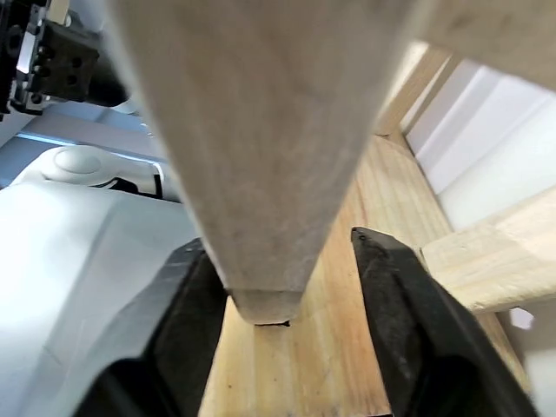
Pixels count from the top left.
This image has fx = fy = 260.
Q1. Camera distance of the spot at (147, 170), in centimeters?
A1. Looks like 37.3 cm.

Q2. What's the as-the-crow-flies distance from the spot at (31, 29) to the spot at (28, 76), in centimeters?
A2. approx 2.6 cm

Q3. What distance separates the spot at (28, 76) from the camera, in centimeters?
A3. Maybe 14.9 cm.

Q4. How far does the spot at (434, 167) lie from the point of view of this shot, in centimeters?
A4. Estimated at 19.8 cm.

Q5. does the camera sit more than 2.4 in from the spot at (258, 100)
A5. No

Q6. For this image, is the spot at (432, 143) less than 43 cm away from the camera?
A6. Yes

